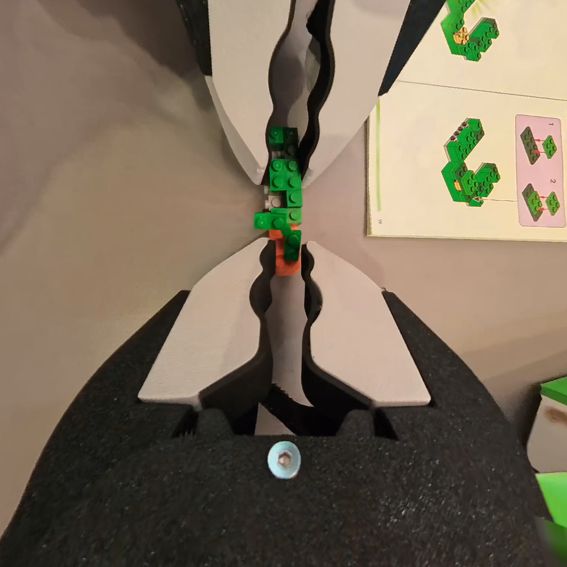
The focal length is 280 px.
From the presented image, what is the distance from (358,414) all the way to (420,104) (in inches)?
7.41

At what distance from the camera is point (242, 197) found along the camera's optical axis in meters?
0.16

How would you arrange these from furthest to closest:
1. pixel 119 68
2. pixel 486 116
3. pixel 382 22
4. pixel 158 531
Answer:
pixel 486 116 > pixel 119 68 > pixel 382 22 > pixel 158 531

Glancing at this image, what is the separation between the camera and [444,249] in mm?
174

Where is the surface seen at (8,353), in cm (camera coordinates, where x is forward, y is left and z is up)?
(14.4, 13.6, -3.4)

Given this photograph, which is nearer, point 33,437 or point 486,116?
point 33,437

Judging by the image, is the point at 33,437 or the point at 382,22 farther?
the point at 33,437

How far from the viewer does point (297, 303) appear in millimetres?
163

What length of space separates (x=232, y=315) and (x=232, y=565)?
0.175 feet

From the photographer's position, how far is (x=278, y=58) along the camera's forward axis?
0.16 metres

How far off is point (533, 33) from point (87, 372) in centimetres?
34.3

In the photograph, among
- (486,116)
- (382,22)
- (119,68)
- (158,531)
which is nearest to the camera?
(158,531)

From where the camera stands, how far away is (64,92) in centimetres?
14.2

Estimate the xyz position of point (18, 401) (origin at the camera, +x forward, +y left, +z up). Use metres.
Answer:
(0.146, 0.131, -0.057)

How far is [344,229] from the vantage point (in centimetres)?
16.6

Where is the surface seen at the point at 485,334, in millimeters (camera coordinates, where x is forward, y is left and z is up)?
(179, -128, -31)

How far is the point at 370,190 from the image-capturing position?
164mm

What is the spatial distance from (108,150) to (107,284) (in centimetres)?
7.2

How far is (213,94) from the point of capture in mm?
104

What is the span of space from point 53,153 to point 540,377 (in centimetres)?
31.5

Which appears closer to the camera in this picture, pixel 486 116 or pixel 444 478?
pixel 444 478

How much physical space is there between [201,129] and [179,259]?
0.241 ft

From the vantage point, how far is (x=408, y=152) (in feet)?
0.55
